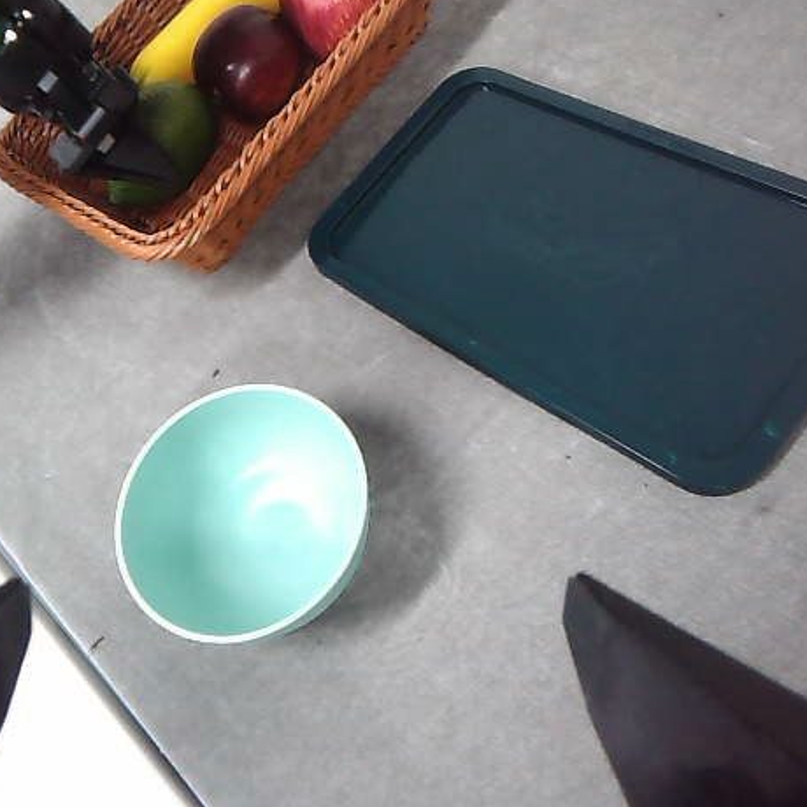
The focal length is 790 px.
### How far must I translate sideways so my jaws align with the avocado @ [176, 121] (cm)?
left by 7.1 cm

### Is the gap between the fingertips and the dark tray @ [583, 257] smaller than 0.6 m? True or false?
true

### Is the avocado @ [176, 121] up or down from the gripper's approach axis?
up

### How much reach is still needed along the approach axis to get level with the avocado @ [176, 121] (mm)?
approx. 389 mm

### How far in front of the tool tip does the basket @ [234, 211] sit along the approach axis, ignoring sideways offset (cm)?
approx. 35.5 cm

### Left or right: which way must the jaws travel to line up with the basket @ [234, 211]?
left

